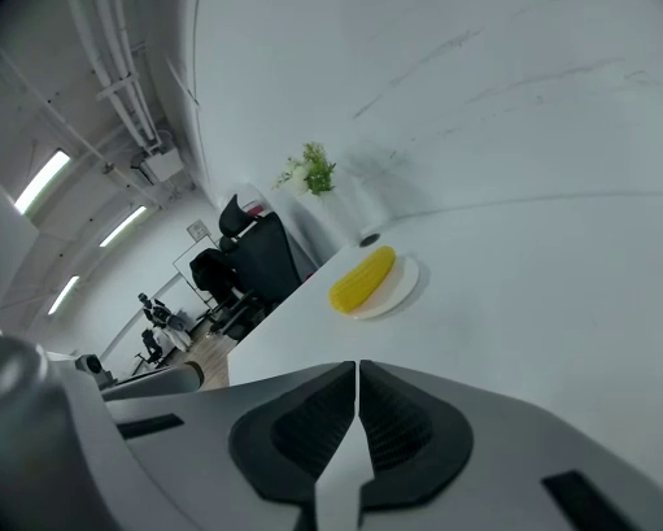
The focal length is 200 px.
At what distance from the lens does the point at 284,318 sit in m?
0.476

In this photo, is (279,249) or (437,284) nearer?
(437,284)

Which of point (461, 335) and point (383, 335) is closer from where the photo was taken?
point (461, 335)

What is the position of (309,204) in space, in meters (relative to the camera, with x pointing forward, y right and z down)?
(0.967, -0.114, -0.306)

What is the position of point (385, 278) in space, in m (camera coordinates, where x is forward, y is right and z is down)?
(0.344, 0.098, 0.024)

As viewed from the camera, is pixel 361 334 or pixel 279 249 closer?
pixel 361 334

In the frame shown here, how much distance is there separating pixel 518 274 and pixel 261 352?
1.588ft

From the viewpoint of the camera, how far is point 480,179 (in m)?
0.314

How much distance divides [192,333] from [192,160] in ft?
13.296

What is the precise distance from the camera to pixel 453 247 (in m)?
0.300

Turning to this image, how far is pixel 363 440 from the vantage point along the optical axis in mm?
147

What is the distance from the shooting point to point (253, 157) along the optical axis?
108.6 centimetres

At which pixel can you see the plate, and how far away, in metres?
[404,290], 0.291 metres

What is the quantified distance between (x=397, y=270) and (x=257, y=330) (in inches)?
16.12

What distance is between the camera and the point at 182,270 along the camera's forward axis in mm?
4405

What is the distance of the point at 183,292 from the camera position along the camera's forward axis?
4449 mm

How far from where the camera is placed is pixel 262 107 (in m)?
0.689

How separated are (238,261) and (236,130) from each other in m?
1.128
